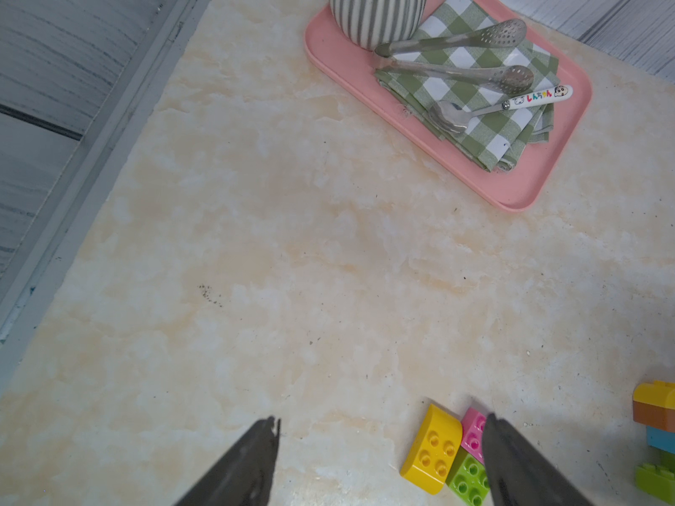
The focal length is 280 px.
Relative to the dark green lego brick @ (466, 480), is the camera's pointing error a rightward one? no
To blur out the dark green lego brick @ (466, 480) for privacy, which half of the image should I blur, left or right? right
